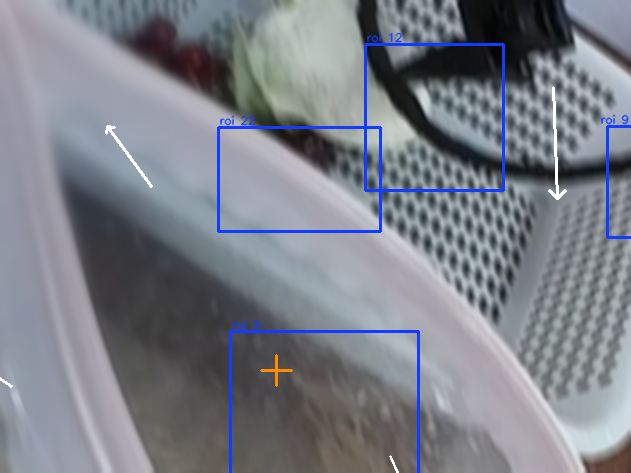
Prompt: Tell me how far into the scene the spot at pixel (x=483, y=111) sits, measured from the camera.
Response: 47.8 centimetres.

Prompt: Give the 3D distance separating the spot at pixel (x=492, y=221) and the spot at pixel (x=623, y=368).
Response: 16.4 centimetres.

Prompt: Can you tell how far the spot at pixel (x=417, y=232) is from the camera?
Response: 43.9 centimetres.

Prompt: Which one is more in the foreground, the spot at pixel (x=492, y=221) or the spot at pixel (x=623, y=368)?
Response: The spot at pixel (x=623, y=368).

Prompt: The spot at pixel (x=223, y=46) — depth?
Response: 46.5 centimetres.

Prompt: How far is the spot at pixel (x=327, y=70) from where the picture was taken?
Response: 37.9 centimetres.

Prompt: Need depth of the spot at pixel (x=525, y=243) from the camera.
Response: 46.5 centimetres.

